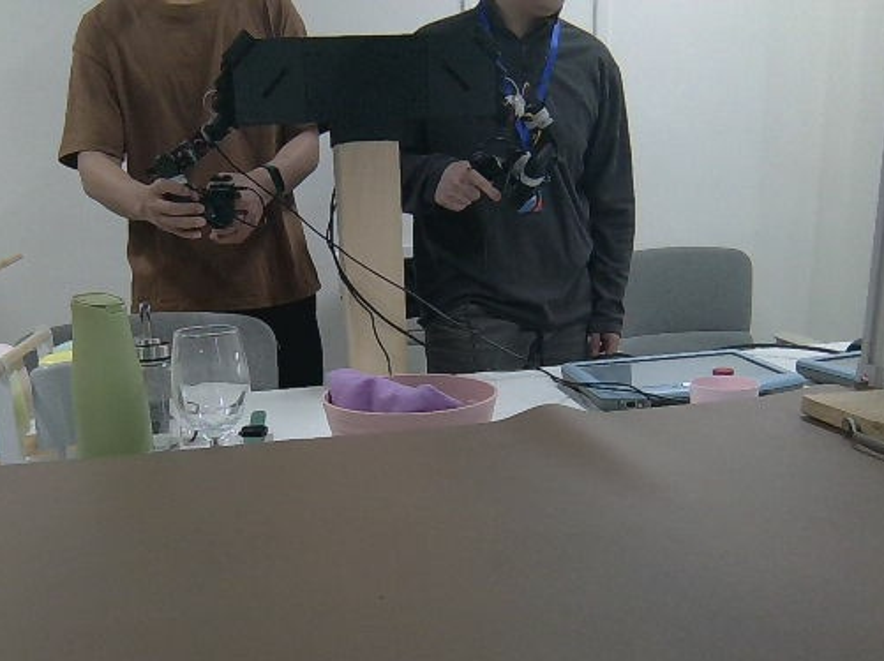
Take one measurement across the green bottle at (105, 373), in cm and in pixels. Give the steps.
True size ≈ 6.1 cm
Opposite edges: (73, 377), (142, 370)
Size in pixels = √((142 - 73)² + (377 - 370)²) = 69 px
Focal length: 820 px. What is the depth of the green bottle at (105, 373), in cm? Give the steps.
Distance from the camera = focal length · true size / size in pixels = 820 · 6.1 / 69 = 72.5 cm
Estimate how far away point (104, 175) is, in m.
1.553
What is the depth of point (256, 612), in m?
0.427
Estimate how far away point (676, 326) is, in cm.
239.1
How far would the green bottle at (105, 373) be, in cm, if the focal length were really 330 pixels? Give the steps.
Distance from the camera = focal length · true size / size in pixels = 330 · 6.1 / 69 = 29.2 cm
